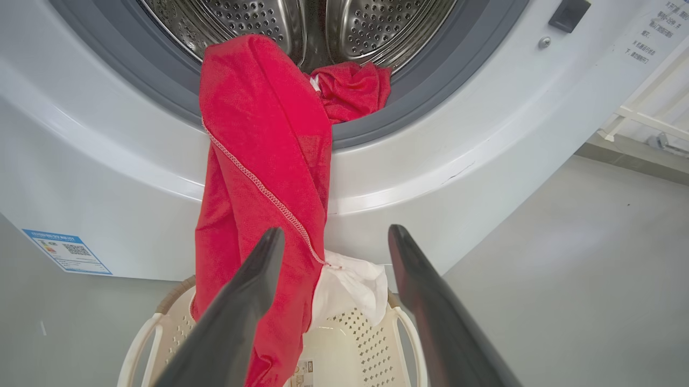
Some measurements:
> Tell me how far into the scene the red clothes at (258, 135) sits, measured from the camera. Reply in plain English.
The distance from the camera to the red clothes at (258, 135) is 20.6 cm.
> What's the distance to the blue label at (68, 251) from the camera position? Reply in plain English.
The range from the camera to the blue label at (68, 251) is 32.8 cm.
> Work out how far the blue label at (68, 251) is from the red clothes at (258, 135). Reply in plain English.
The distance from the blue label at (68, 251) to the red clothes at (258, 135) is 33.8 cm.
